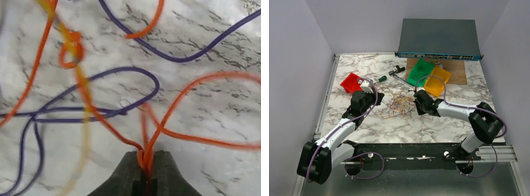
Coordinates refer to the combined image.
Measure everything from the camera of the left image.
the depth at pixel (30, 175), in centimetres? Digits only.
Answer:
16.3
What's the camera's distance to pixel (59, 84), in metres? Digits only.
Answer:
0.151
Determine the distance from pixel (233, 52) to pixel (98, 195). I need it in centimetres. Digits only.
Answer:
8.7
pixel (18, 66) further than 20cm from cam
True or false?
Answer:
False
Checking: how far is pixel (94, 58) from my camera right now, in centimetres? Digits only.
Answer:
14.6
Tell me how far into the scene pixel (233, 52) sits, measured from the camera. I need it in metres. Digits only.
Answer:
0.138
